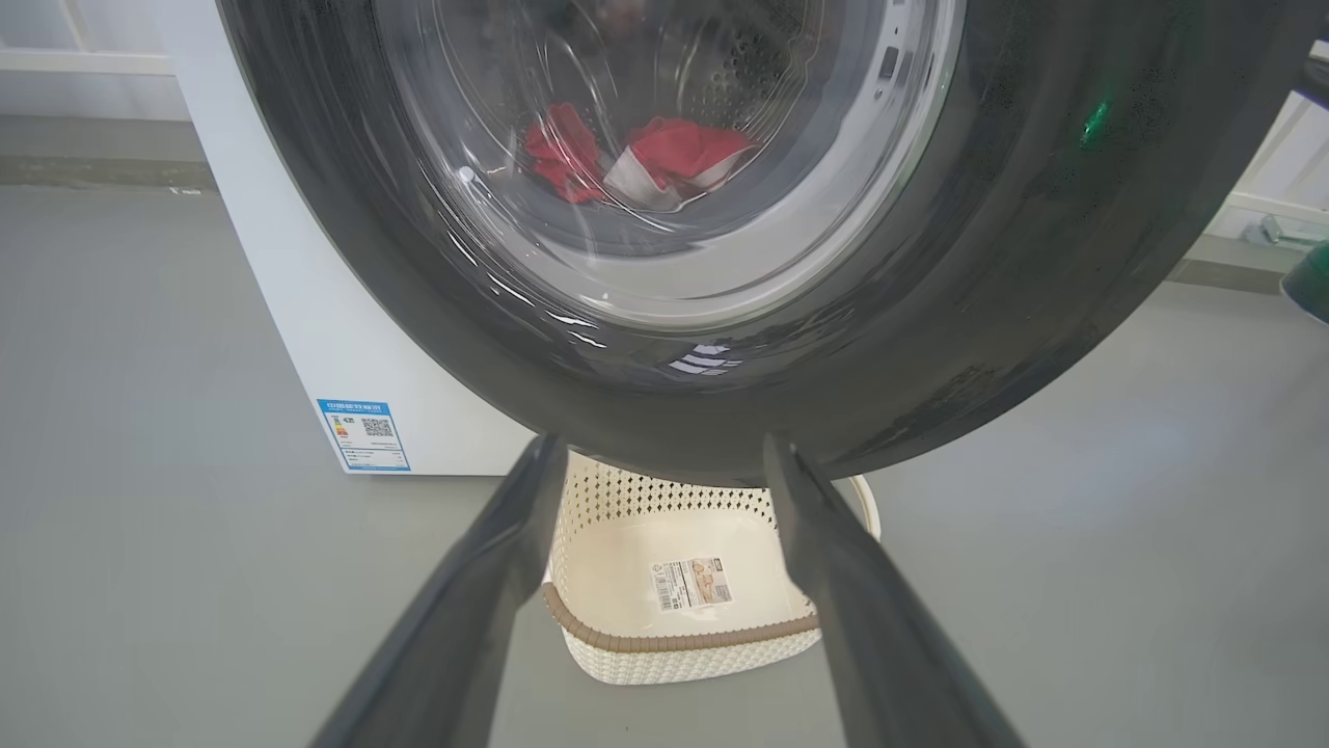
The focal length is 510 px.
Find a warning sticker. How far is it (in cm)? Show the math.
Pixel: (689, 580)
Opposite edges: (654, 589), (726, 578)
Apparent span = sqrt((726 - 654)^2 + (589 - 578)^2) = 73 px
Physical span: about 7.5 cm
Distance = focal length * physical span / apparent span = 510 * 7.5 / 73 = 52.4 cm
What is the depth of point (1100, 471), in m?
0.691
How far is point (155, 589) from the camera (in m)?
0.463
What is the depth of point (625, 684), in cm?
42.8
